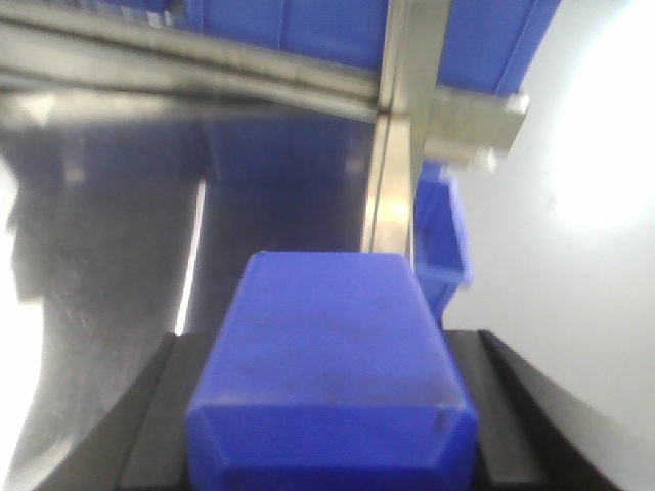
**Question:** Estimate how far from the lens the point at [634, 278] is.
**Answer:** Around 151.4 centimeters.

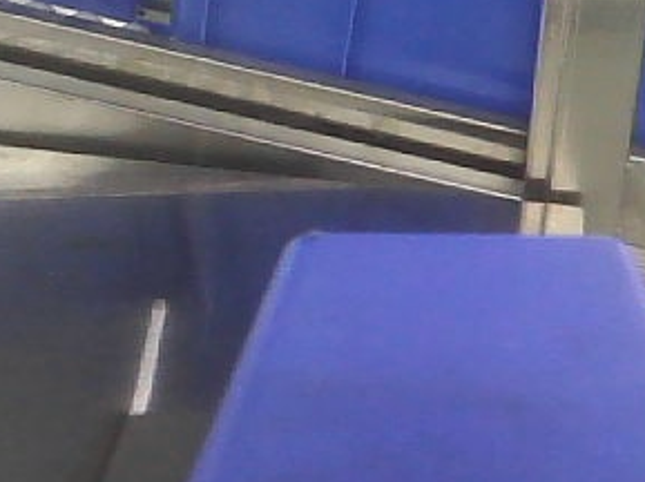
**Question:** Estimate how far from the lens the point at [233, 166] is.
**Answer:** Around 74.8 centimeters.

